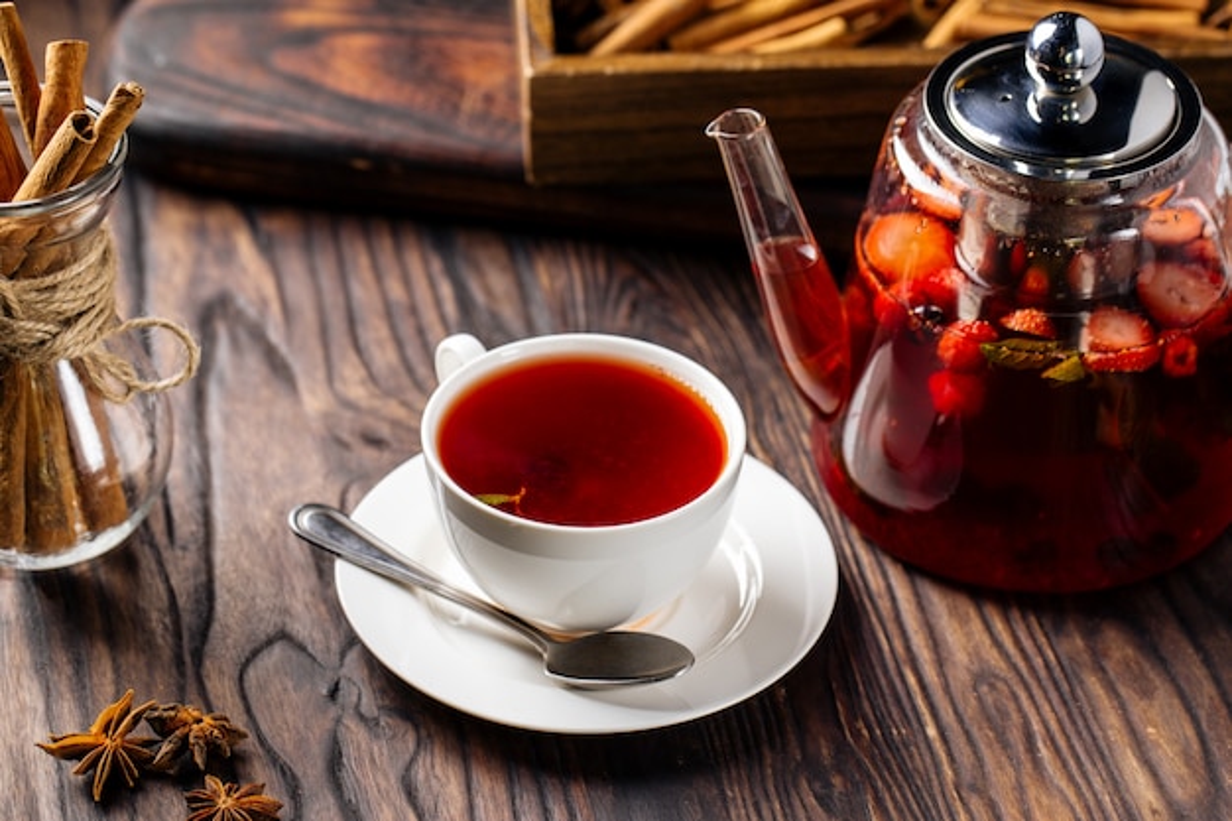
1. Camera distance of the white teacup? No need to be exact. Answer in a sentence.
That's 700 millimeters.
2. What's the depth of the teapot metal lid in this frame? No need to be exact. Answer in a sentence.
It's roughly 715 millimeters from the lens.
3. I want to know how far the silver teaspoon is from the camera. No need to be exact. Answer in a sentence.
It's 732 millimeters away.
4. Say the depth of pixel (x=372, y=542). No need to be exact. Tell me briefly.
Maybe 763 millimeters.
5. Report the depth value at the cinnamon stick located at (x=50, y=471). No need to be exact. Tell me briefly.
748 millimeters, roughly.
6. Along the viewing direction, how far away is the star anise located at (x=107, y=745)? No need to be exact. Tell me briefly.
Close to 709 millimeters.
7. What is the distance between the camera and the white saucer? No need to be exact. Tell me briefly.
Looks like 758 millimeters.
